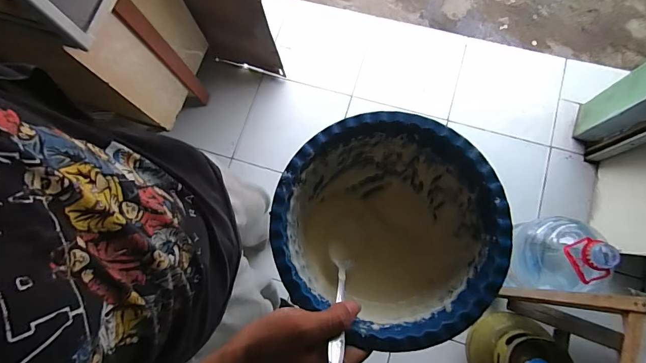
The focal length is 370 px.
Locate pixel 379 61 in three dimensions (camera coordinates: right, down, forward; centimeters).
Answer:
(24.3, -51.9, 160.3)

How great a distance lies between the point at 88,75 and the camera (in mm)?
920

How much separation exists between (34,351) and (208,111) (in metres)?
1.49

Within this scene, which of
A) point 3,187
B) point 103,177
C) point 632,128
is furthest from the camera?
point 632,128

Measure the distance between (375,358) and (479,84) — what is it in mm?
1184

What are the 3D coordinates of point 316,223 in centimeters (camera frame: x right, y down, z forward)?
(-0.8, 4.9, 44.0)

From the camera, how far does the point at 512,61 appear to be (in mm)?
1600

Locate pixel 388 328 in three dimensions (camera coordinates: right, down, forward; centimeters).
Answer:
(6.3, 14.3, 37.0)

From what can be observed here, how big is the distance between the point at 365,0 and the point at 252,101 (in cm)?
70.2

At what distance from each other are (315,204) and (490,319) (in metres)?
1.04

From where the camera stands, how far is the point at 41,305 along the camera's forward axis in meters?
0.21

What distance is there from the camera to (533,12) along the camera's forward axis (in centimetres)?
166.8

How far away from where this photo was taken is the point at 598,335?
1.23 m

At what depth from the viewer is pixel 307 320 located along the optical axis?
34.5 centimetres

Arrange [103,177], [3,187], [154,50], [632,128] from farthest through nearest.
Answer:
1. [632,128]
2. [154,50]
3. [103,177]
4. [3,187]

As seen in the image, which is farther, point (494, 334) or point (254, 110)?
point (254, 110)

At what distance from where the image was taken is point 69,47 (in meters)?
0.81

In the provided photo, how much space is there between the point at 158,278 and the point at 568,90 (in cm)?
169.7

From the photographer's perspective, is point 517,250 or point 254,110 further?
point 254,110

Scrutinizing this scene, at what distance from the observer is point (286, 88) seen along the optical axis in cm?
158.3

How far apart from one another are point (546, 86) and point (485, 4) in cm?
46.6

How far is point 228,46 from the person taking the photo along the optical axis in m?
1.45
